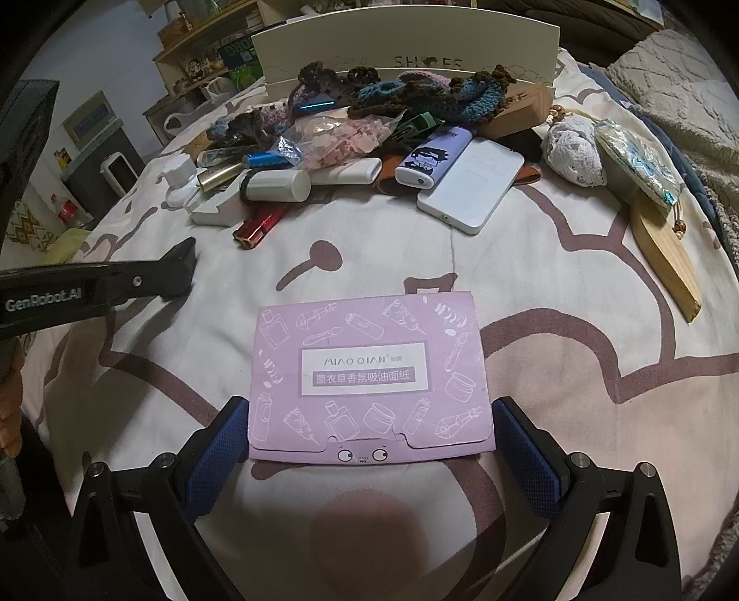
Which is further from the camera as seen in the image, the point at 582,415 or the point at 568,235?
the point at 568,235

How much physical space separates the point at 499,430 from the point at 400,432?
37mm

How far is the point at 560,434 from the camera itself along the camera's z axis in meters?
0.086

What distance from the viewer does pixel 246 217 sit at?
0.550 feet

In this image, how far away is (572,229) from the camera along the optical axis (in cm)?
12.8

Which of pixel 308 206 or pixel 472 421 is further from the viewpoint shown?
pixel 308 206

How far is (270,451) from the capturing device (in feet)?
0.314

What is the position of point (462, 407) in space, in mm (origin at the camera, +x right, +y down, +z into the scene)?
(33, 32, 96)

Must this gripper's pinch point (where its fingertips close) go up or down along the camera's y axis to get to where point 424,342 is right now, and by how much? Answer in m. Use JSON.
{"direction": "up", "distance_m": 0.027}

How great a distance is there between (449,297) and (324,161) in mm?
105

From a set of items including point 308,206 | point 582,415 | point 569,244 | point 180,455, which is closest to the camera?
point 180,455

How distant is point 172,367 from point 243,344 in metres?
0.046

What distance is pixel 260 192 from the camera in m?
0.150

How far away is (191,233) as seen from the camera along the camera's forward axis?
0.572 ft

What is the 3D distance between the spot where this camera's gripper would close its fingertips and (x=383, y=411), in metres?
0.031

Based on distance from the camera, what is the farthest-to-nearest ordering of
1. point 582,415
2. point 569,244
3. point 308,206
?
1. point 308,206
2. point 569,244
3. point 582,415

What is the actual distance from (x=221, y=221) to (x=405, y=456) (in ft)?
0.585

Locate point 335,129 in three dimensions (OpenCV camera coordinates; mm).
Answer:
(-22, -116, 147)

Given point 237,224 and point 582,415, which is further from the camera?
point 237,224

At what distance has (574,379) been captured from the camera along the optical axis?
9.5 cm

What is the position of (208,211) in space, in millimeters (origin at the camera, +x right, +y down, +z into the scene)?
(-113, -73, 163)

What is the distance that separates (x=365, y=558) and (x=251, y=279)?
14.0 centimetres

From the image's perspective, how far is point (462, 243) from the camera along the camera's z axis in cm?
13.3

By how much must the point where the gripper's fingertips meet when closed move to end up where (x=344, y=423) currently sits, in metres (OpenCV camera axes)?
(-0.011, 0.002, -0.031)

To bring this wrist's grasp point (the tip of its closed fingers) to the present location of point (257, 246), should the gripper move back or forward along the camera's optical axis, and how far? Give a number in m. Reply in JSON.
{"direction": "forward", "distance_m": 0.025}

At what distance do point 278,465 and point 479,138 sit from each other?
21.6 centimetres

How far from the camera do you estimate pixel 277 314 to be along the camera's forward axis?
12.1 centimetres
